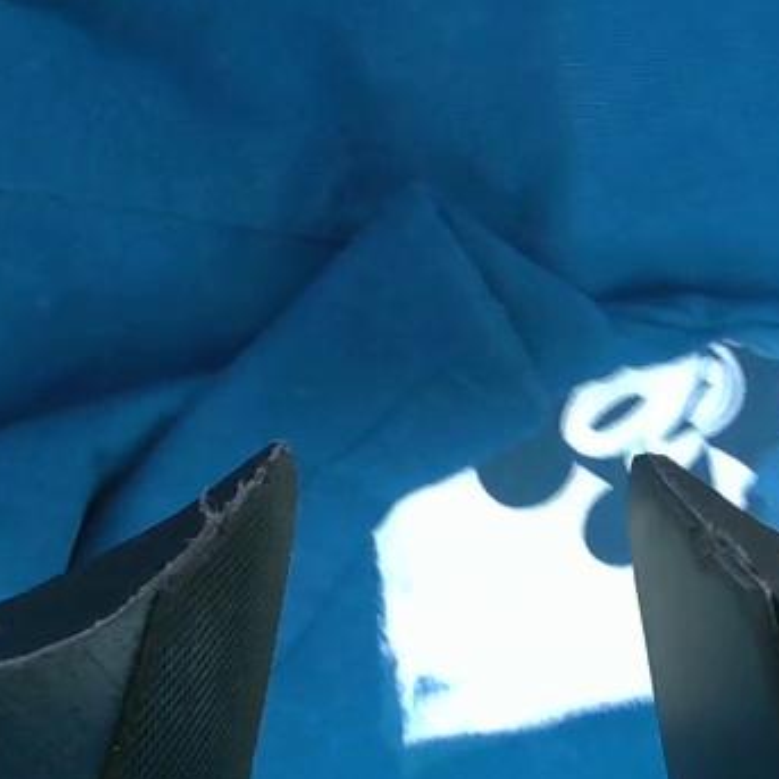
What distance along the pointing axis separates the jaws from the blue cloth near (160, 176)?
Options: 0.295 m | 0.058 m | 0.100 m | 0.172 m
0.058 m
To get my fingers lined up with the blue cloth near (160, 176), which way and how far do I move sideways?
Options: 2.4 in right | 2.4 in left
2.4 in left
